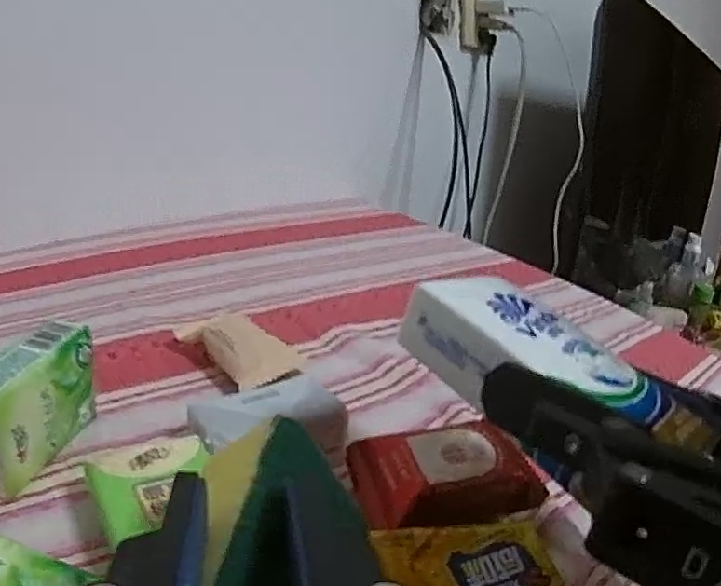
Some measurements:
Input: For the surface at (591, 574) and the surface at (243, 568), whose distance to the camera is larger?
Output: the surface at (591, 574)
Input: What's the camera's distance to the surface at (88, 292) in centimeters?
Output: 40.6 centimeters
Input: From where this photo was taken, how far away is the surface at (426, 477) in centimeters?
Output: 22.9 centimeters
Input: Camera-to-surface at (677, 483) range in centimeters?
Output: 9.9 centimeters
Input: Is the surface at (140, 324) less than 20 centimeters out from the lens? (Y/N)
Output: N
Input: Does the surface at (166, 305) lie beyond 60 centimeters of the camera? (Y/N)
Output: N
